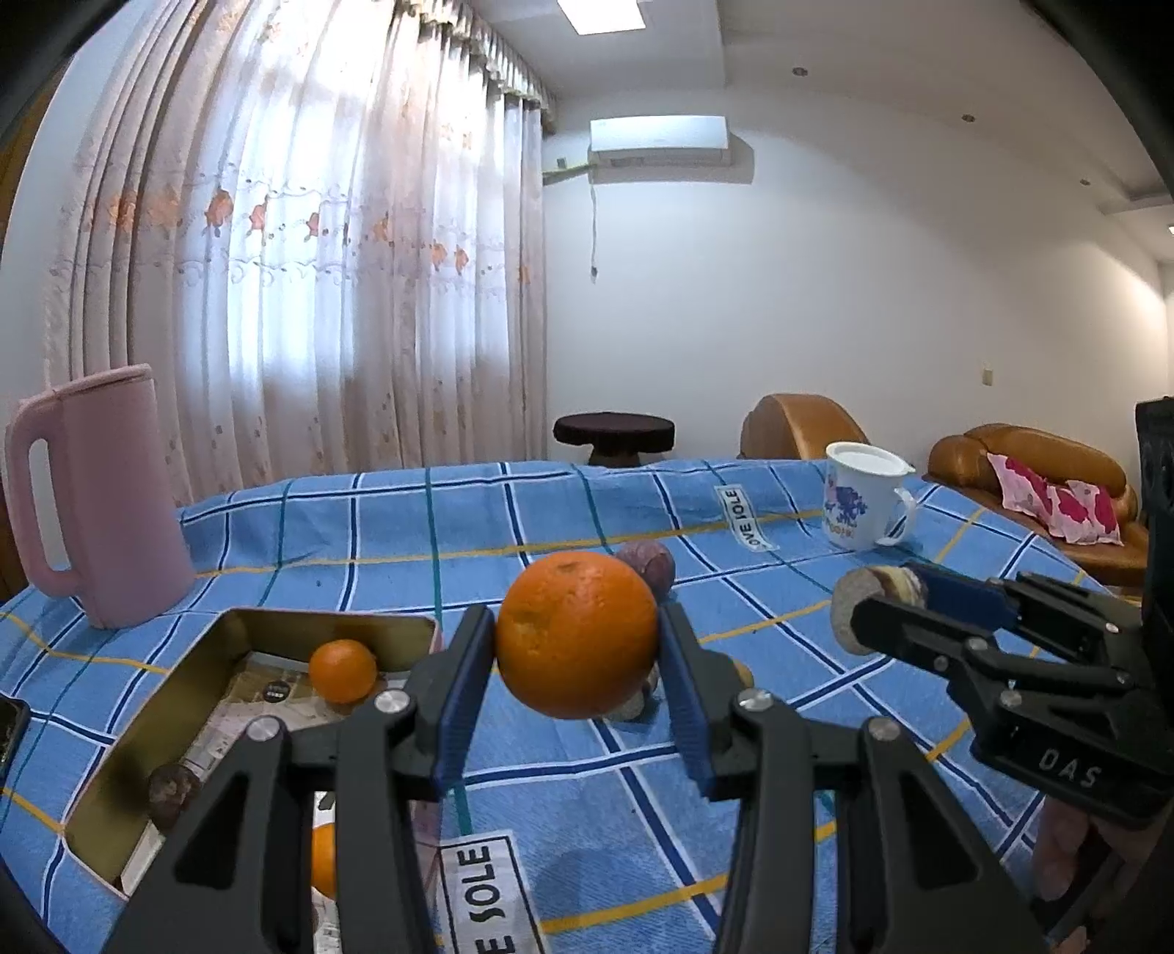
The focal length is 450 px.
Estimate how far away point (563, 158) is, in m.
2.146
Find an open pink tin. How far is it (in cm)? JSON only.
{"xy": [243, 624], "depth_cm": 21.8}
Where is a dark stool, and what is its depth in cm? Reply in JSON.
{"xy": [613, 434], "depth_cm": 207.9}
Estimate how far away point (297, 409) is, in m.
1.064
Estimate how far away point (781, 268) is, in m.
2.110
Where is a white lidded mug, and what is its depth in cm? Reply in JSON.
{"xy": [863, 507], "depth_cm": 39.1}
